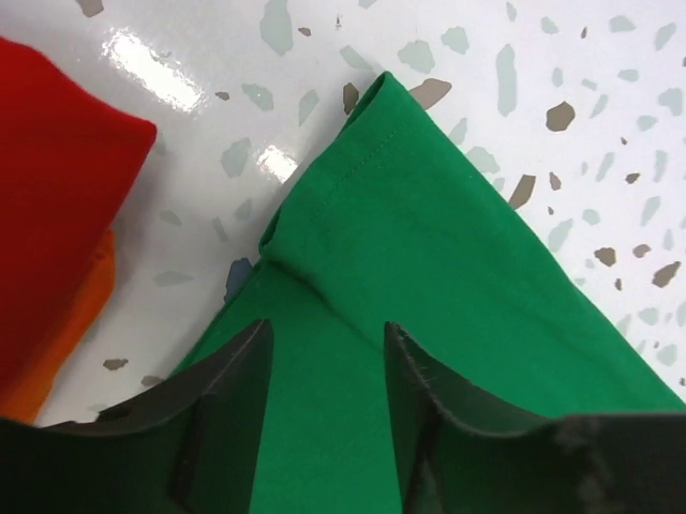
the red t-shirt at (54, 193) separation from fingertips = 91 millimetres.
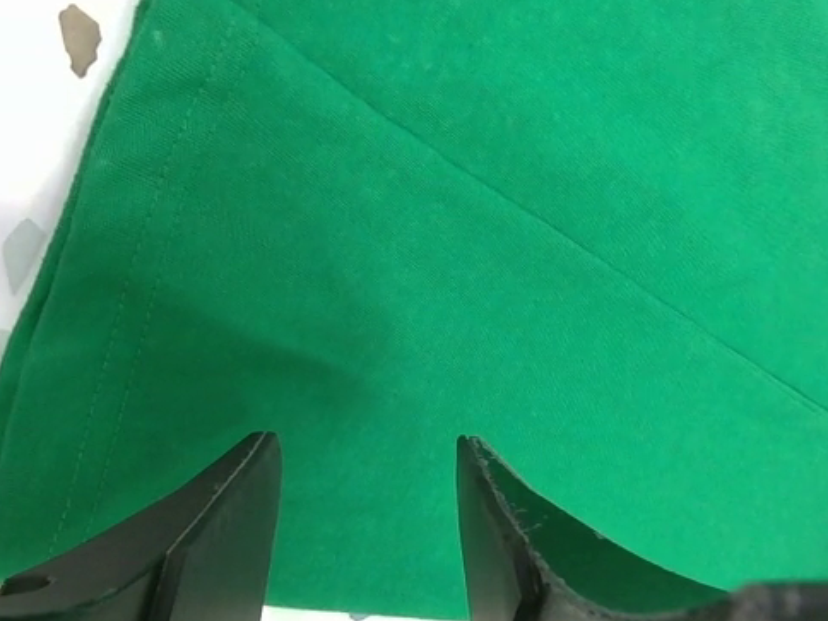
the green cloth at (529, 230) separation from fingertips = 80 millimetres.
